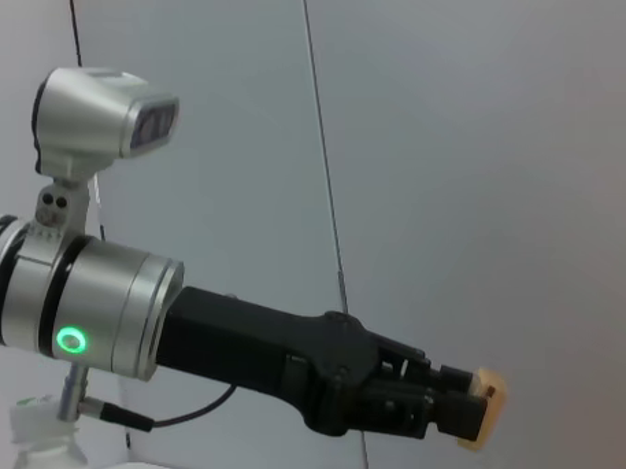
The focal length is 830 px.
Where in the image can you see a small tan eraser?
(489, 413)

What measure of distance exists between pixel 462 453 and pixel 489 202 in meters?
0.20

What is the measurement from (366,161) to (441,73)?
0.10 meters

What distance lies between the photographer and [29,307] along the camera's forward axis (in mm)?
356

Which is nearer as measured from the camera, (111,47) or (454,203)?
(454,203)

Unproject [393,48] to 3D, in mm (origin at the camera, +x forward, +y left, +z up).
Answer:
(657, -64, 148)

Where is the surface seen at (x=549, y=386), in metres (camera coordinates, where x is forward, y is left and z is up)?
(0.590, -0.166, -0.106)

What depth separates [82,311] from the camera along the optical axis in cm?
35.9

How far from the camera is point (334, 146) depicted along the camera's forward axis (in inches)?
28.21

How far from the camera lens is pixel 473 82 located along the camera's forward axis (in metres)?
0.61

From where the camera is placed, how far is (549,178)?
57.0cm

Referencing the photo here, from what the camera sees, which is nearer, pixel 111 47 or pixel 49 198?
pixel 49 198

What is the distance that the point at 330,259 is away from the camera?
0.73 meters

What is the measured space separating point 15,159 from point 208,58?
284 millimetres

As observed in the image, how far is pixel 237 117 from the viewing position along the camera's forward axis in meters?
0.81

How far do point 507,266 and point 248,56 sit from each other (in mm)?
335

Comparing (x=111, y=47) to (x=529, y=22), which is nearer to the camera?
(x=529, y=22)

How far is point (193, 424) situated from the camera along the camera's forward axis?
0.92 meters
